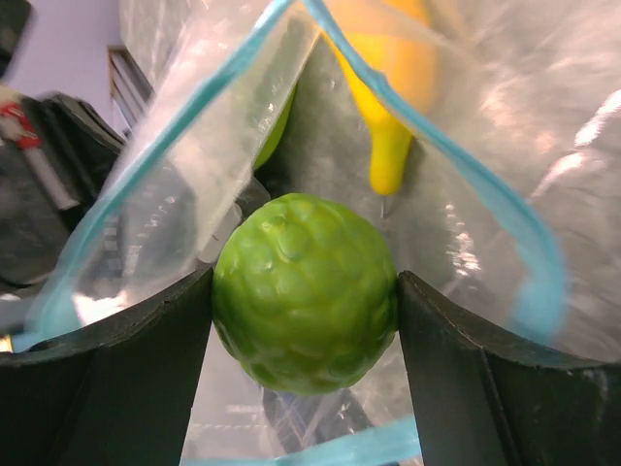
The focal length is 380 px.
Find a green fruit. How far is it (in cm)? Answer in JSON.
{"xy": [305, 296], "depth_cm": 11.5}
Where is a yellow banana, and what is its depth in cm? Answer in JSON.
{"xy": [406, 62], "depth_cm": 14.5}
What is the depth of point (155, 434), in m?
0.096
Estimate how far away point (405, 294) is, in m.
0.128
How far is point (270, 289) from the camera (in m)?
0.117
